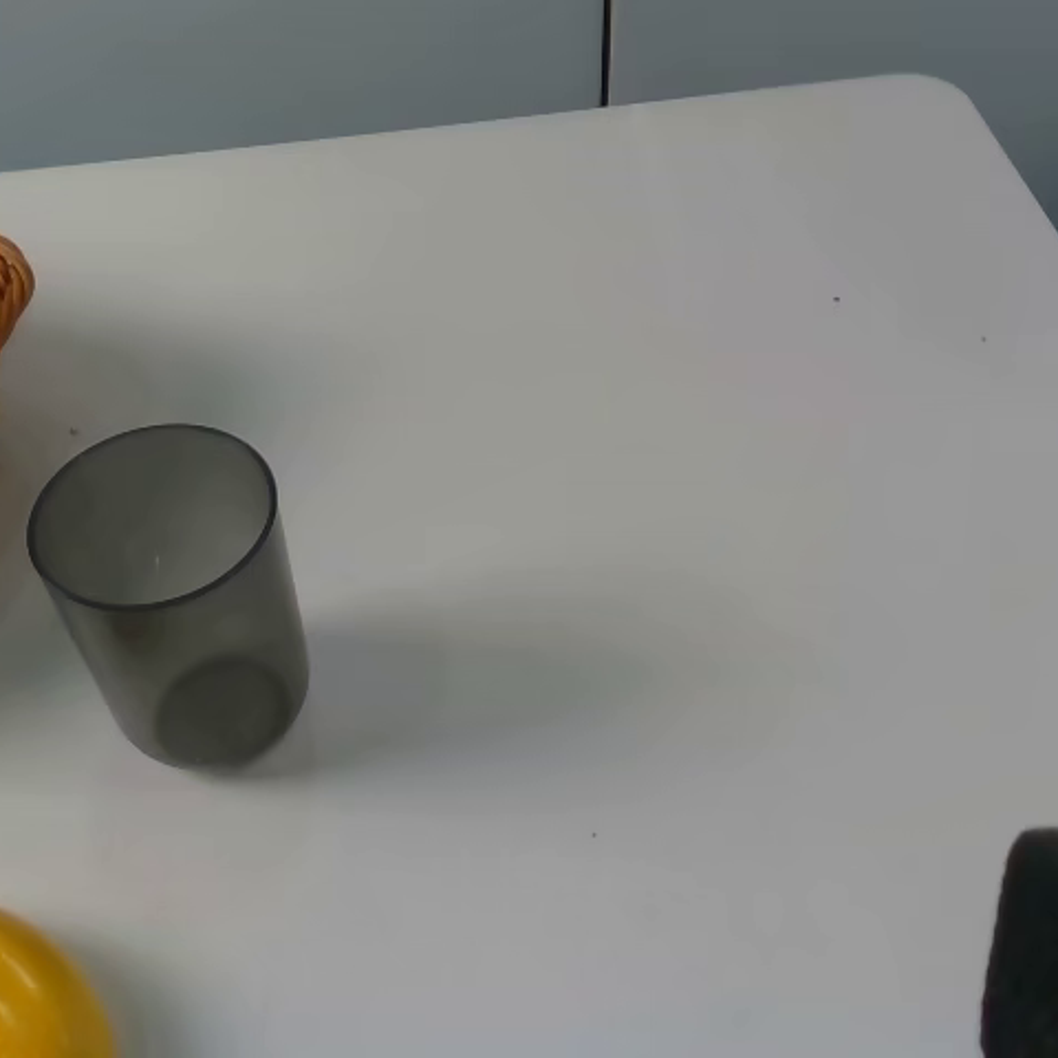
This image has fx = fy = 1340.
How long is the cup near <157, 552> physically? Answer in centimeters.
Approximately 10.2cm
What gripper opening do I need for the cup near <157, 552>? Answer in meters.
Approximately 0.063m
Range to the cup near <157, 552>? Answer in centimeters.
Approximately 40.2cm
